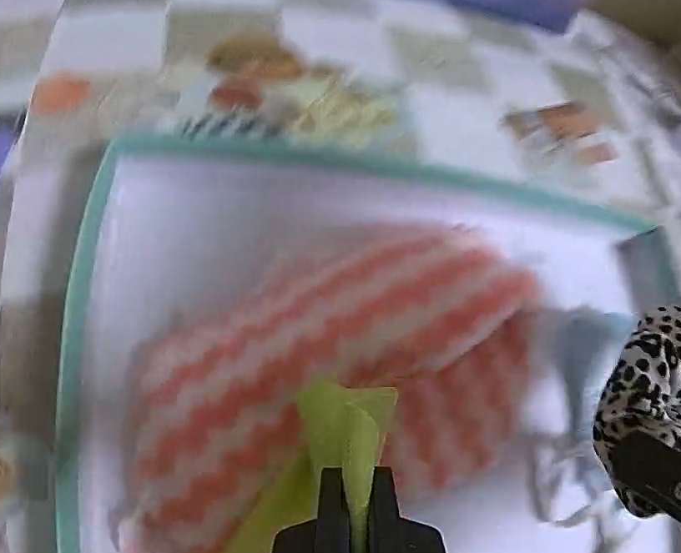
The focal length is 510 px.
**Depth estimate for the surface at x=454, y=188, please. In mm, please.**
233 mm

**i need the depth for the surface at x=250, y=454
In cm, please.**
15.5 cm

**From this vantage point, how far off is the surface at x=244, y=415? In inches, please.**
6.2 in

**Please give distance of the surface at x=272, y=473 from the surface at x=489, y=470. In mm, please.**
95 mm

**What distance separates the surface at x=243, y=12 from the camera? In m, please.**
0.278 m

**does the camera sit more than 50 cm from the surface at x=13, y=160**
nope

